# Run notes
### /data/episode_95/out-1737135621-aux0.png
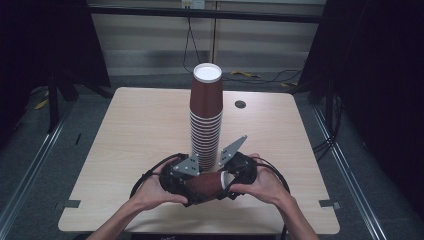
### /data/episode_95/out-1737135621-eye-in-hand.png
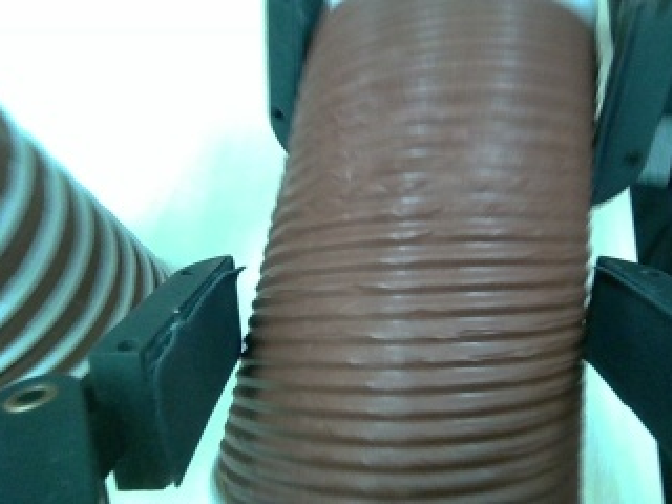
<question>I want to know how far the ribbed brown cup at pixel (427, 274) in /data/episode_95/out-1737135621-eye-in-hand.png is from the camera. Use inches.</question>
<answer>3.0</answer>
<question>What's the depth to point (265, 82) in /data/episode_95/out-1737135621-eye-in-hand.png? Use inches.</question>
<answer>10.6</answer>
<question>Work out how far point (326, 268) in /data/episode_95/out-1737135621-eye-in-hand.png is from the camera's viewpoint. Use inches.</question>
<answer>3.3</answer>
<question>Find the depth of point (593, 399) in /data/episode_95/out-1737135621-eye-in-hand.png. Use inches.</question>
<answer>6.8</answer>
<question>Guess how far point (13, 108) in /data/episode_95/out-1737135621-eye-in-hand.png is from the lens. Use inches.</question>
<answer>11.0</answer>
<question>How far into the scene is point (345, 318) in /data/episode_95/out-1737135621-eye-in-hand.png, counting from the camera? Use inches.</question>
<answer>3.2</answer>
